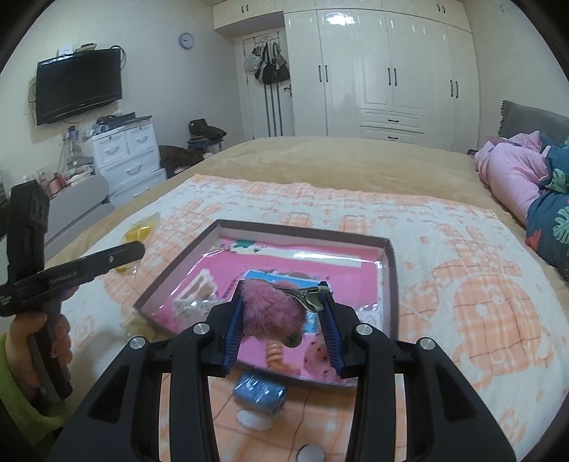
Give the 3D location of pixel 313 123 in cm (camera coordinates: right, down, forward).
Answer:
(37.3, -132.4, 236.3)

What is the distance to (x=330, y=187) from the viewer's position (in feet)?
1.954

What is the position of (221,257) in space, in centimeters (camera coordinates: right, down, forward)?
(-10.2, 4.0, 35.7)

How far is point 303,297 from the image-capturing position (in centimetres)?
10.2

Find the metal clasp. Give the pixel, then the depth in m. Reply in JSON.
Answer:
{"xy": [306, 295], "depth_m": 0.103}

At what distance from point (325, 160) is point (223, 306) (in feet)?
2.878

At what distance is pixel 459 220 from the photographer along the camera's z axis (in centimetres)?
39.3

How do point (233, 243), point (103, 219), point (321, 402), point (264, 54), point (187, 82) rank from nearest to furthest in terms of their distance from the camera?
point (321, 402), point (233, 243), point (103, 219), point (187, 82), point (264, 54)

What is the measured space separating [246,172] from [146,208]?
1.236 feet

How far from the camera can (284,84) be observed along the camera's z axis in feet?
8.525

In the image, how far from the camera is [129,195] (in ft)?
4.065

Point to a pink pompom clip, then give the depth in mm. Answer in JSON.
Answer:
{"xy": [274, 309], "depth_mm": 96}

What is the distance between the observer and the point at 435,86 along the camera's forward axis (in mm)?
1578

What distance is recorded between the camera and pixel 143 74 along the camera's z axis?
51.16 inches

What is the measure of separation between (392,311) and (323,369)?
9.9cm

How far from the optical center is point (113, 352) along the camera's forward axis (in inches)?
7.39

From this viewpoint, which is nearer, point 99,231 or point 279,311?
point 279,311

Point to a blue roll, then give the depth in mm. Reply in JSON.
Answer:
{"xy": [260, 391], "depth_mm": 156}

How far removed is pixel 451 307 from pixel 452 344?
0.195ft

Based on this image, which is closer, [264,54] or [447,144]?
[447,144]
